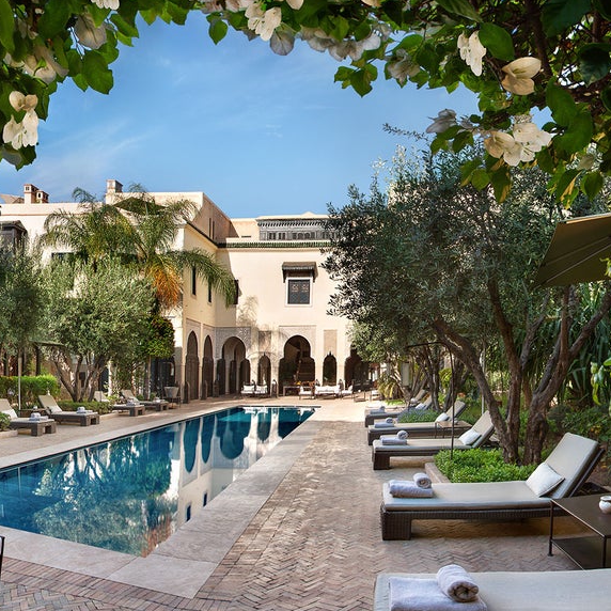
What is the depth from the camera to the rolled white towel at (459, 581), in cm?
384.8
